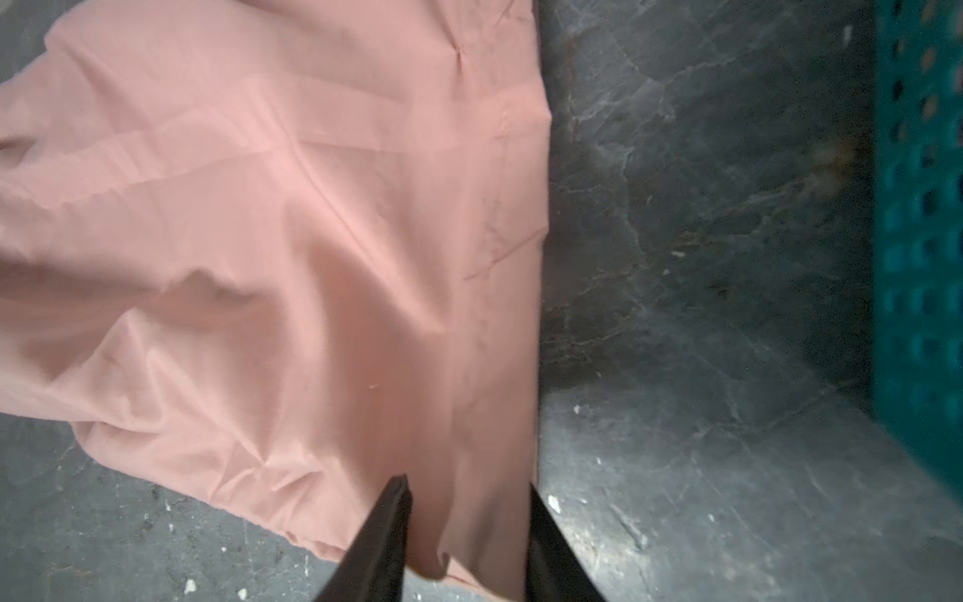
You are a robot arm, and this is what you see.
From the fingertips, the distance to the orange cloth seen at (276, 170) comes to 6.0 in.
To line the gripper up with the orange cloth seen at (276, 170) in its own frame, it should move 3.4 in to the left and 2.7 in up.
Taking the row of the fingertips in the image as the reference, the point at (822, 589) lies below it.
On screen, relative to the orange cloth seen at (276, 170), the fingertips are lower.
